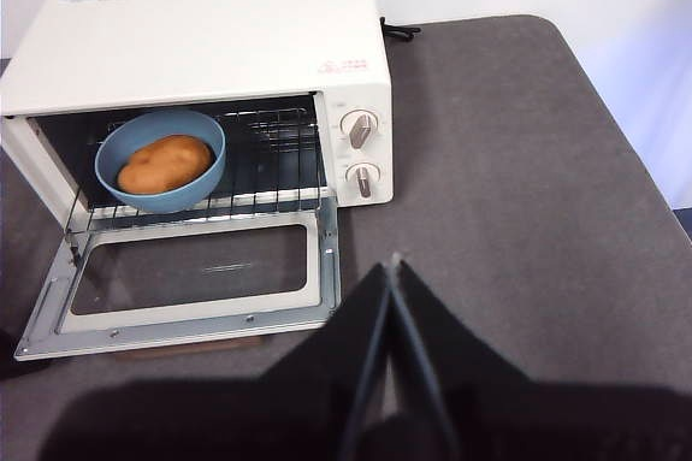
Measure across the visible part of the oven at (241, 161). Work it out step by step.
Physical span ≈ 35.6 cm
Edges: (24, 176), (391, 151)
Span in pixels = sqrt((391 - 24)^2 + (176 - 151)^2) = 368 px
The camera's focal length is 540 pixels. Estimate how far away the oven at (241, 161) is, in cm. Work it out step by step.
Depth = focal length * physical span / span in pixels = 540 * 35.6 / 368 = 52.2 cm
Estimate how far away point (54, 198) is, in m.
0.555
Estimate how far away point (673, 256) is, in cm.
61.4
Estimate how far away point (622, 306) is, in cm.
57.3
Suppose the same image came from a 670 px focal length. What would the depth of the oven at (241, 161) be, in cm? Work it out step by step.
Depth = focal length * physical span / span in pixels = 670 * 35.6 / 368 = 64.8 cm
